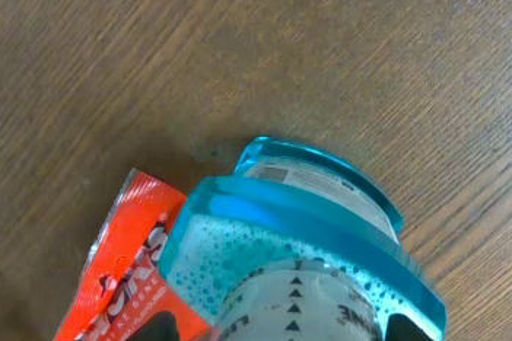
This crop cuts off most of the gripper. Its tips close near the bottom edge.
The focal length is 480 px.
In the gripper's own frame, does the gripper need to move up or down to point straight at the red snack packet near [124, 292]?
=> Down
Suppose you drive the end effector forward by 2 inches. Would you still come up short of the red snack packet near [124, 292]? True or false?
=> True
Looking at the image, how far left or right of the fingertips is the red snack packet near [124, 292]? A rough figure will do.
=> 7 centimeters to the left
